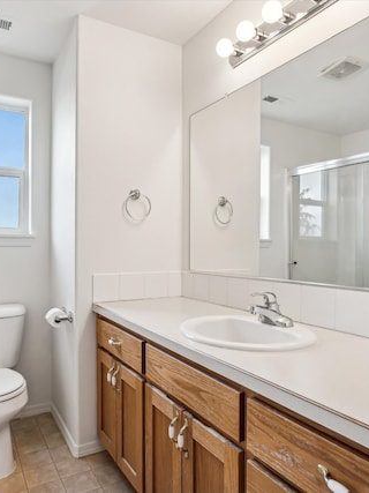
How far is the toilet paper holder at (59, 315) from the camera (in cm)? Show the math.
Opposite edges: (44, 318), (72, 313)
Physical size ≈ 15.4 cm
Size in the image = √((72 - 44)² + (318 - 313)²) = 28 px
Focal length ≈ 370 px
Depth = focal length × physical size / size in the image = 370 × 15.4 / 28 = 203.5 cm
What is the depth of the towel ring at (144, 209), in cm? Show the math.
Opposite edges: (136, 188), (136, 223)
Physical size ≈ 19.9 cm
Size in the image = 223 - 188 = 35 px
Depth = focal length × physical size / size in the image = 370 × 19.9 / 35 = 210.4 cm
